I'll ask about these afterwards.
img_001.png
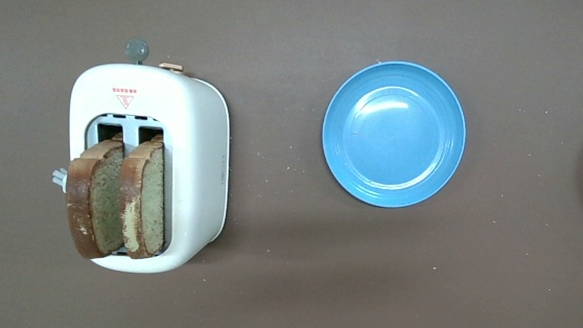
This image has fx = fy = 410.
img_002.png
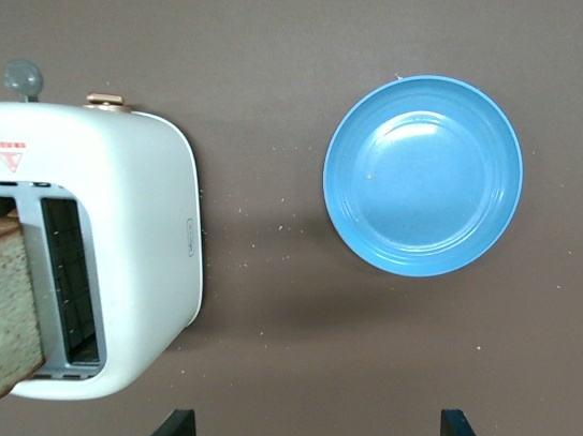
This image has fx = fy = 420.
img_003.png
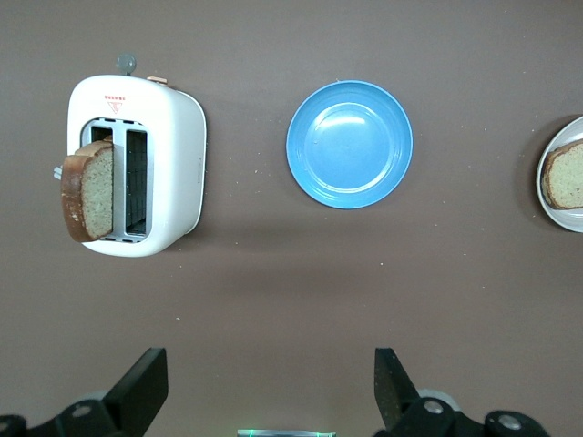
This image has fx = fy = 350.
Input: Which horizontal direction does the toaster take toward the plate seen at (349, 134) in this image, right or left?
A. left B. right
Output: B
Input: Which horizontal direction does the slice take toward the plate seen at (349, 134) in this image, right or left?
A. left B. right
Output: B
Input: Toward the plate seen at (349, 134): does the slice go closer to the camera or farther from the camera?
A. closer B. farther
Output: B
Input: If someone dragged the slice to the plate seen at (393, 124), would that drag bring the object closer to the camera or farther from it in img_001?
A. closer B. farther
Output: B
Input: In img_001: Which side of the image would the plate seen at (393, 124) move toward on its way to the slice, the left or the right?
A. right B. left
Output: B
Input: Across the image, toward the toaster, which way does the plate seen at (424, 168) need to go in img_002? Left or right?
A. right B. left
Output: B
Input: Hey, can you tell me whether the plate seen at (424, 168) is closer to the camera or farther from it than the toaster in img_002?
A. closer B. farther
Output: B
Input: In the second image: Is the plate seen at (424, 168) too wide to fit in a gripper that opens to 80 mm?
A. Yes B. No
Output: A
